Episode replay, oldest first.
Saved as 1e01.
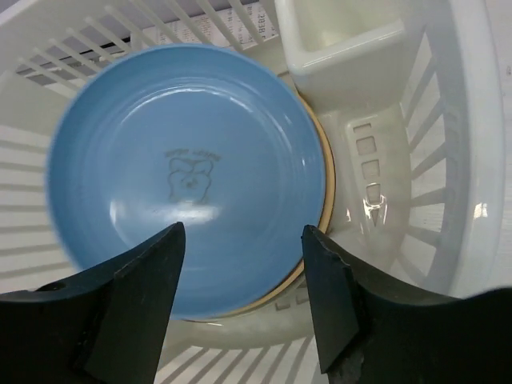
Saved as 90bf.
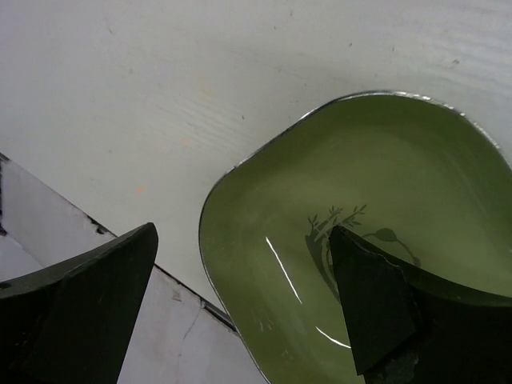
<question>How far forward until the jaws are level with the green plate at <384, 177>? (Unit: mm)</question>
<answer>18 mm.</answer>
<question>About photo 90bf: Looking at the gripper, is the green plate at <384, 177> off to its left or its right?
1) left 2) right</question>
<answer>2</answer>
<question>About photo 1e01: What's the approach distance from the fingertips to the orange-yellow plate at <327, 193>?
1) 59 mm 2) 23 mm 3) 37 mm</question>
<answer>1</answer>
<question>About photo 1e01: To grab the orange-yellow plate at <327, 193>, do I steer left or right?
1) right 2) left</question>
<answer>1</answer>
